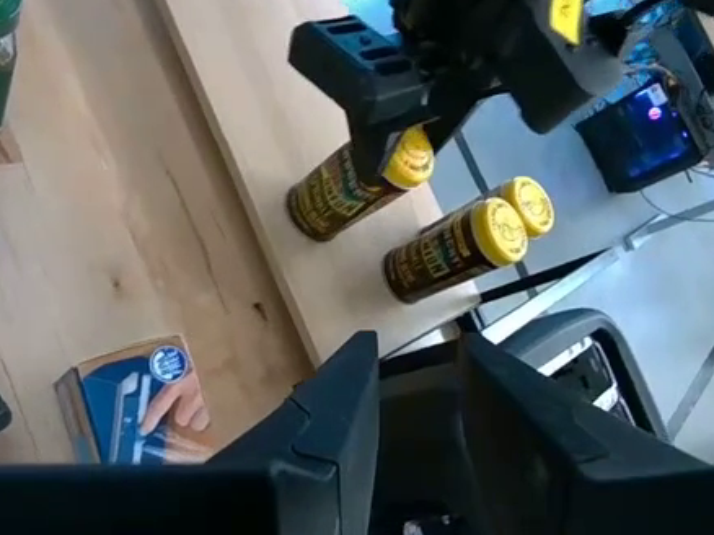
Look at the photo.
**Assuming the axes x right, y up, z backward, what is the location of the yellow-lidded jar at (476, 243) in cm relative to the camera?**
(7.3, 1.3, -36.1)

